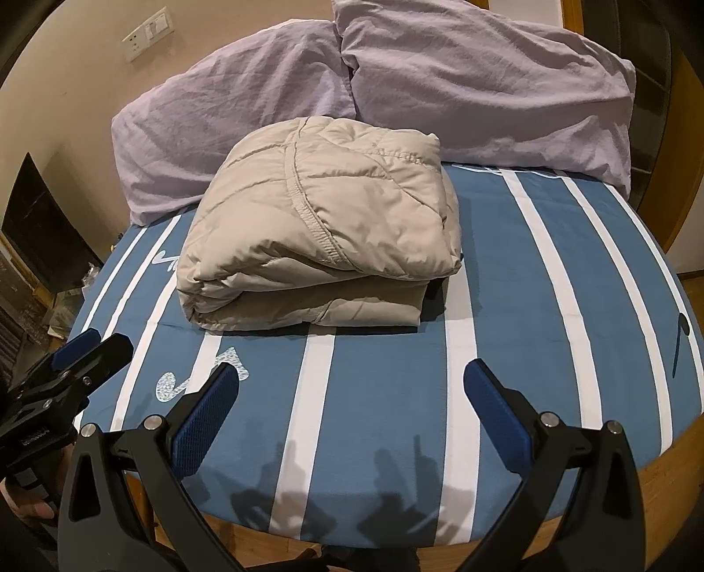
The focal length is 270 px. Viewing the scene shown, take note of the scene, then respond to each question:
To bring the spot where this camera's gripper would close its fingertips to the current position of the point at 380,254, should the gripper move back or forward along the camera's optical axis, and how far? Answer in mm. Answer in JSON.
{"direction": "forward", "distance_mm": 73}

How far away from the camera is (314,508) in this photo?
0.157 meters

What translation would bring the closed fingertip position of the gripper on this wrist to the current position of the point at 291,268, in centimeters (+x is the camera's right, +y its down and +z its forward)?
(-4.7, -5.0, 7.6)

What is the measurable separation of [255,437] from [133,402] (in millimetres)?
192

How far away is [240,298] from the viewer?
0.807 feet

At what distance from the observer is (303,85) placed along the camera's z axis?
14.52 inches

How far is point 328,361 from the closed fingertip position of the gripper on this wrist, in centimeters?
11.5

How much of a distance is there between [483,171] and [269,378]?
1.402 feet

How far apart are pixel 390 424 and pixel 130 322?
40.4cm

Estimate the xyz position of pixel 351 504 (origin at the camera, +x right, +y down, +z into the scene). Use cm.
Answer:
(0.0, 16.5, 15.7)

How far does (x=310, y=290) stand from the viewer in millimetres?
234

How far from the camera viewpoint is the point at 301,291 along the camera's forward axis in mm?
235

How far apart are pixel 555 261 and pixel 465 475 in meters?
0.252

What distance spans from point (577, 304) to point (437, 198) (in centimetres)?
19.2

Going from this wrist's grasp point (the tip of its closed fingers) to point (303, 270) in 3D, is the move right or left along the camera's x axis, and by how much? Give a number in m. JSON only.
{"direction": "left", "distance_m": 0.038}

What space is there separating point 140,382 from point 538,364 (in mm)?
442

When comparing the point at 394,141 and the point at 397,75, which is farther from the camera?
the point at 397,75

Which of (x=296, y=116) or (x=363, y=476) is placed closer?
(x=363, y=476)

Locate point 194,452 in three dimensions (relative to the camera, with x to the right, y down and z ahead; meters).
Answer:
(-0.050, 0.053, 0.064)

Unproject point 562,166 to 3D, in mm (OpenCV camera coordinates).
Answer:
(379, -215, 343)

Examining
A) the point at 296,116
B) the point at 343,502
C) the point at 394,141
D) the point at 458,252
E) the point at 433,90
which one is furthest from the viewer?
the point at 296,116

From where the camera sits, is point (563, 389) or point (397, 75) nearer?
point (563, 389)

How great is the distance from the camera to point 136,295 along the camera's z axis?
359 mm

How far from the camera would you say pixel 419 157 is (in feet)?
0.775

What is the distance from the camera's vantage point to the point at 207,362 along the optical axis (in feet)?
0.844

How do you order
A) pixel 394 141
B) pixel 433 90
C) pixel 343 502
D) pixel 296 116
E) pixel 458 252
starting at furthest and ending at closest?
pixel 296 116, pixel 433 90, pixel 394 141, pixel 458 252, pixel 343 502

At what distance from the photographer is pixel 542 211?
1.005 ft
